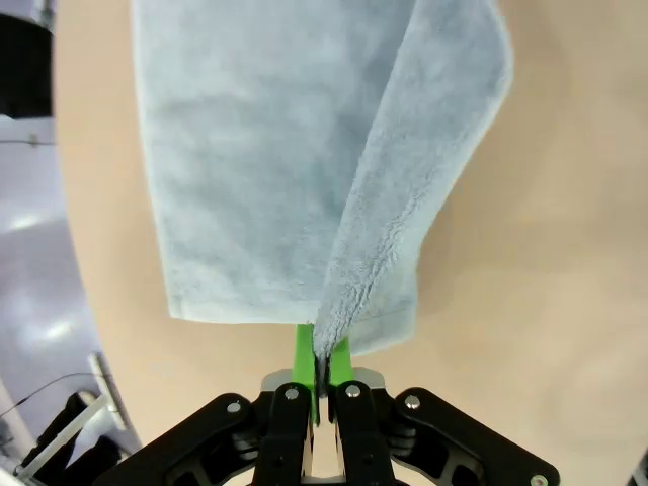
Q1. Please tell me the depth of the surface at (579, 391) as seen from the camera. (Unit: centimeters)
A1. Depth: 24.4 cm.

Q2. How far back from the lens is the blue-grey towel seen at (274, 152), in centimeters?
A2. It's about 24.1 cm away.

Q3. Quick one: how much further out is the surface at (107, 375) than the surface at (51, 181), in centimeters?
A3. By about 26.1 cm.

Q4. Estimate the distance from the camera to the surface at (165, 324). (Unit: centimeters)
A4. 30.1 cm.

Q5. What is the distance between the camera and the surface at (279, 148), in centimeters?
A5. The depth is 23.9 cm.

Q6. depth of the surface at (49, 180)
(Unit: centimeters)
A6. It's roughly 136.3 cm from the lens.

